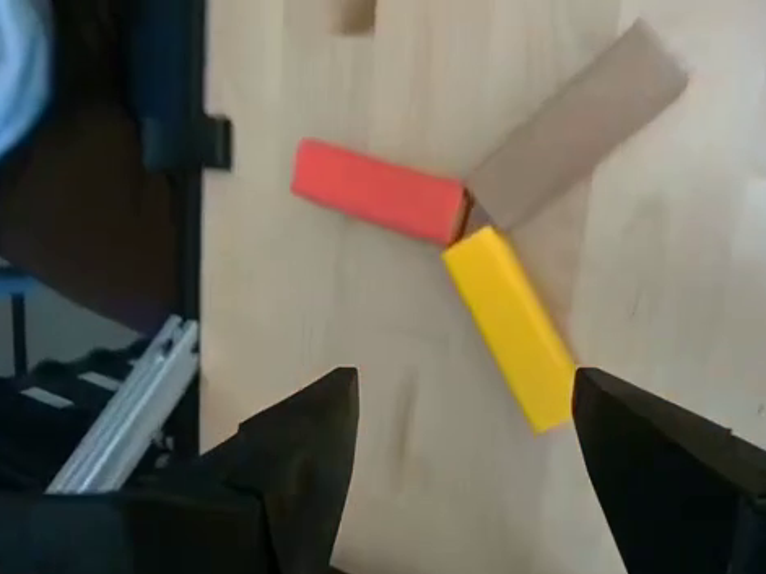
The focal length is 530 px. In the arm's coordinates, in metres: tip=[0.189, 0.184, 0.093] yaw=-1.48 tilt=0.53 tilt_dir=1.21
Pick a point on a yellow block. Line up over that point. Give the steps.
Yellow block: pixel (509, 350)
Spot straight below the gripper: (571, 316)
Error right in the image ≈ -0.018 m
Error up in the image ≈ -0.012 m
Image right, in the arm's axes = (cos(yaw), sin(yaw)) = (cos(-1.48), sin(-1.48)) = (0.091, -0.996)
Image up, in the arm's axes = (-sin(yaw), cos(yaw)) = (0.996, 0.091)
Move = error right × image right + error up × image up = -0.018 × (0.091, -0.996) + (-0.012) × (0.996, 0.091) = (-0.014, 0.017) m
Target = tip + move = (0.189, 0.184) + (-0.014, 0.017) = (0.175, 0.201) m
Length of the move = √((-0.014)² + 0.017²) = 0.022 m
Lined up before moving (within 0.02 m)? 0.022 ≥ 0.02, so no
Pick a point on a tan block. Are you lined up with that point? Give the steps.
Tan block: pixel (574, 122)
Spot straight below the gripper: (571, 316)
Error right in the image ≈ 0.000 m
Error up in the image ≈ 0.066 m
Image right, in the arm's axes = (cos(yaw), sin(yaw)) = (cos(-1.48), sin(-1.48)) = (0.091, -0.996)
Image up, in the arm's axes = (-sin(yaw), cos(yaw)) = (0.996, 0.091)
Move = error right × image right + error up × image up = 0.000 × (0.091, -0.996) + 0.066 × (0.996, 0.091) = (0.066, 0.006) m
Target = tip + move = (0.189, 0.184) + (0.066, 0.006) = (0.255, 0.190) m
Length of the move = √(0.066² + 0.006²) = 0.066 m
Lined up (within 0.02 m)? 0.066 ≥ 0.02, so no
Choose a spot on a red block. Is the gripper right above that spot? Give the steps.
Red block: pixel (379, 191)
Spot straight below the gripper: (571, 316)
Error right in the image ≈ -0.072 m
Error up in the image ≈ 0.045 m
Image right, in the arm's axes = (cos(yaw), sin(yaw)) = (cos(-1.48), sin(-1.48)) = (0.091, -0.996)
Image up, in the arm's axes = (-sin(yaw), cos(yaw)) = (0.996, 0.091)
Move = error right × image right + error up × image up = -0.072 × (0.091, -0.996) + 0.045 × (0.996, 0.091) = (0.038, 0.076) m
Target = tip + move = (0.189, 0.184) + (0.038, 0.076) = (0.227, 0.260) m
Length of the move = √(0.038² + 0.076²) = 0.085 m
Lined up (within 0.02 m)? 0.085 ≥ 0.02, so no
